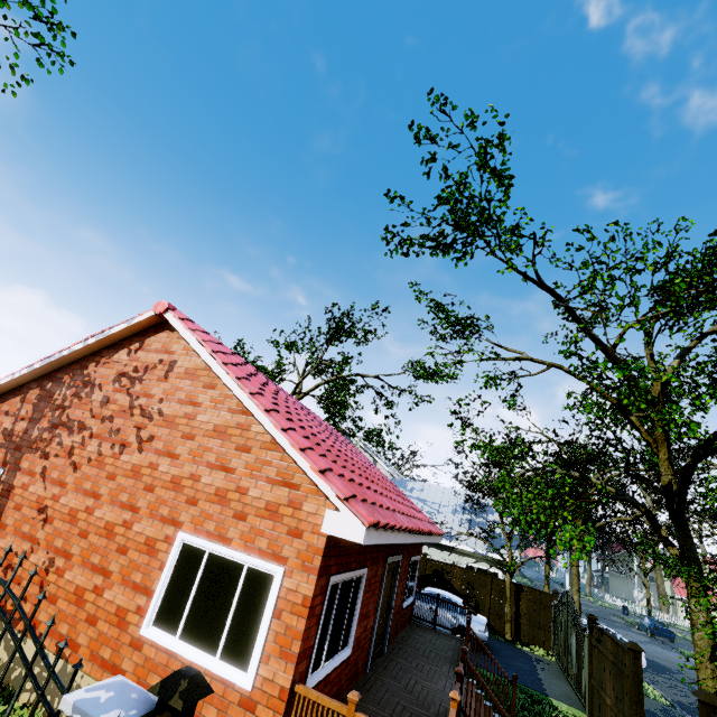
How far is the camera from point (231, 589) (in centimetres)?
522

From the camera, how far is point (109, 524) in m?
6.29

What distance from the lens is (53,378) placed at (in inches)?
336

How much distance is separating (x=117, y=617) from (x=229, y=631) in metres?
2.00

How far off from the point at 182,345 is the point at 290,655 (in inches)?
233

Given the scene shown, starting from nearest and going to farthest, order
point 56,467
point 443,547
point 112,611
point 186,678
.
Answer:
point 186,678 < point 112,611 < point 56,467 < point 443,547

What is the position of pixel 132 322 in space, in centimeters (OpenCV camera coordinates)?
(-509, -82, 808)

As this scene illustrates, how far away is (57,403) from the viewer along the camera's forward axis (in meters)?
8.08

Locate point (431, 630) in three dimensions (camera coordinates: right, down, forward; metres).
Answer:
(2.48, 9.17, 12.10)

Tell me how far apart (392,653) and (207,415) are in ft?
25.6

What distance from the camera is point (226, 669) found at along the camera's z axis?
4762mm

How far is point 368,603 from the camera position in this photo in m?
7.37

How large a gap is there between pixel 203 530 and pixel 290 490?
159 cm

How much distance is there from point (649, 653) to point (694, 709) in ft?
38.9

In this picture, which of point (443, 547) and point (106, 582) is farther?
point (443, 547)

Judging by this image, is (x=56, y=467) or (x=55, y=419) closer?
(x=56, y=467)

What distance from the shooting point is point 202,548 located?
5.61 m

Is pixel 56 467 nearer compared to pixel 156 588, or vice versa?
pixel 156 588

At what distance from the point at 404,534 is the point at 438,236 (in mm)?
7685

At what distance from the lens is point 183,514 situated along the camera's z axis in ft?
19.5

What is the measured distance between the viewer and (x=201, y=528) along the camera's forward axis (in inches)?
227

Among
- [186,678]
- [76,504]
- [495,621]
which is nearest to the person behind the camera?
[186,678]

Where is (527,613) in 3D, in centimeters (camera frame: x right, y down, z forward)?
(813, 1229, 1728)
